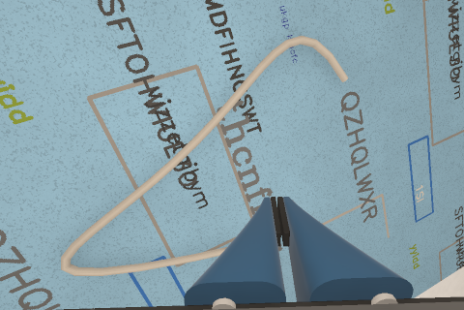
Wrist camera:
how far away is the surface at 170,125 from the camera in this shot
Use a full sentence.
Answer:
Looking through the camera, the surface at 170,125 is about 13.8 centimeters away.
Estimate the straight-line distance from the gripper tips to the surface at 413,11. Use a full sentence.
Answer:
Measured from the fingertips, the surface at 413,11 is 18.1 centimeters away.
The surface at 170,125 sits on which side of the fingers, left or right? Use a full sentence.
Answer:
With the gripper as reference, the surface at 170,125 sits to the left.
